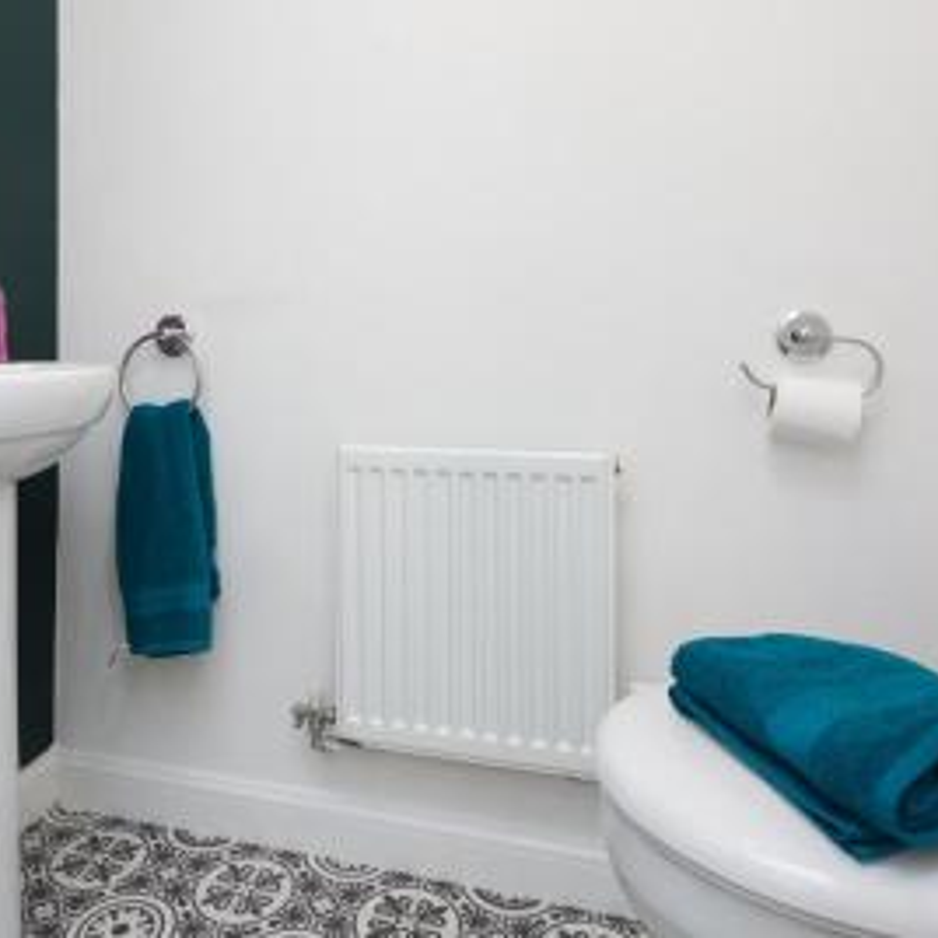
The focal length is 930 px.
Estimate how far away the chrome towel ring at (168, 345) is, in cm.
168.6
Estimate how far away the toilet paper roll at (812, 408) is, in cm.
129.9
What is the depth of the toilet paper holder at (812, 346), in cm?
136.0
